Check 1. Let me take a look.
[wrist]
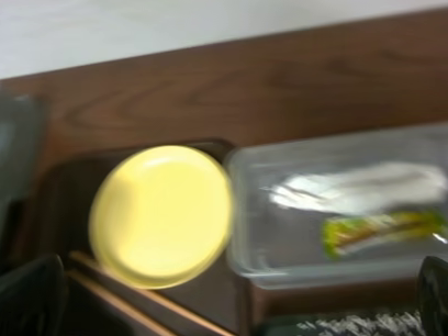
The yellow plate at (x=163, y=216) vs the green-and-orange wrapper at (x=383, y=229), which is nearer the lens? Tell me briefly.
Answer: It's the green-and-orange wrapper.
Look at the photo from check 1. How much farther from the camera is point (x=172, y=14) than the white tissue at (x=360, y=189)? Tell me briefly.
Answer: Just about 11.2 centimetres.
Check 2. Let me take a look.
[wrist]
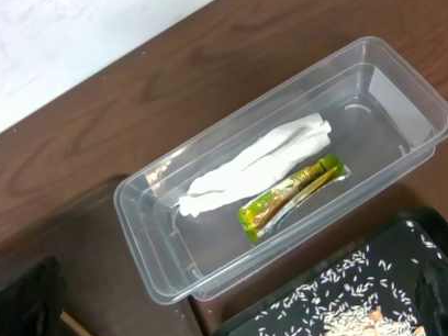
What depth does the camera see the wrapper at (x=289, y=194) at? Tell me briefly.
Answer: Close to 39.9 centimetres.
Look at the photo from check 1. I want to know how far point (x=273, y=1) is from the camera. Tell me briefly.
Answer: About 51.1 centimetres.
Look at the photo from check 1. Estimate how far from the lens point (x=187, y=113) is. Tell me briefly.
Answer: It's about 53.7 centimetres away.
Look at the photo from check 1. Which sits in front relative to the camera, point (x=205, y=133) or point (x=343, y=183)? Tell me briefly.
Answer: The closer one is point (x=343, y=183).
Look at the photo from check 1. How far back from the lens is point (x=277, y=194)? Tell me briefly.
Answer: I'd estimate 42.8 centimetres.
